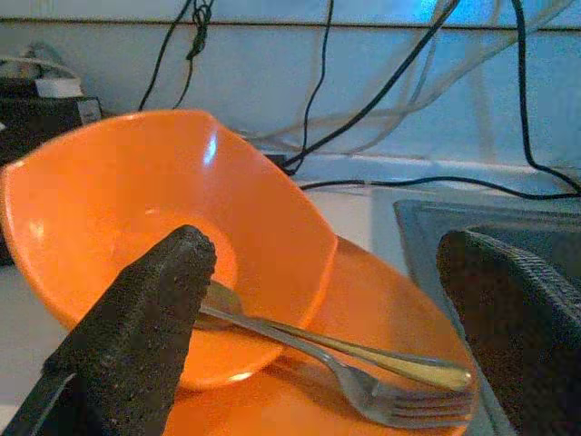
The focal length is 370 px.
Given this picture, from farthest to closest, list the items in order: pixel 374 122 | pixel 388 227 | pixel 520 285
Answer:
pixel 374 122 → pixel 388 227 → pixel 520 285

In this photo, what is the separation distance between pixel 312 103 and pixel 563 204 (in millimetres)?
347

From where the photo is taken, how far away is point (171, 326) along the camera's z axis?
7.7 centimetres

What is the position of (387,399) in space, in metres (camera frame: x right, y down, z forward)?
(0.049, 0.095, 0.191)

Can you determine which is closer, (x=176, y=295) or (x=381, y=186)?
(x=176, y=295)

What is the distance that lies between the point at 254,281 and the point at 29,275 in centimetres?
14.1

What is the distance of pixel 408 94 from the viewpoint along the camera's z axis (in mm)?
453

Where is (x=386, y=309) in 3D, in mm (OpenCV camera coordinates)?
(67, 67, 264)

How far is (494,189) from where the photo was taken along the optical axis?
49.1cm

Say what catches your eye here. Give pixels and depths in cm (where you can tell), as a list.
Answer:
- fork (399,403): 18.7 cm
- orange bowl (153,237)
- orange plate (382,309): 26.4 cm
- spoon (418,368): 19.8 cm

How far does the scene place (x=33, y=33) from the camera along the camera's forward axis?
1.727ft

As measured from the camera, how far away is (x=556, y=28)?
0.401 meters

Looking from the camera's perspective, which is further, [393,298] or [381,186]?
[381,186]

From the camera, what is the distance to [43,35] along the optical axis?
52.4 centimetres

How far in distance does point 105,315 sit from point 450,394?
17.9cm

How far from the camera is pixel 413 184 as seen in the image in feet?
1.667

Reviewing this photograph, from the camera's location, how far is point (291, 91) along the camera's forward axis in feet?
1.552

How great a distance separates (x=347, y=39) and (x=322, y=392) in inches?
15.32
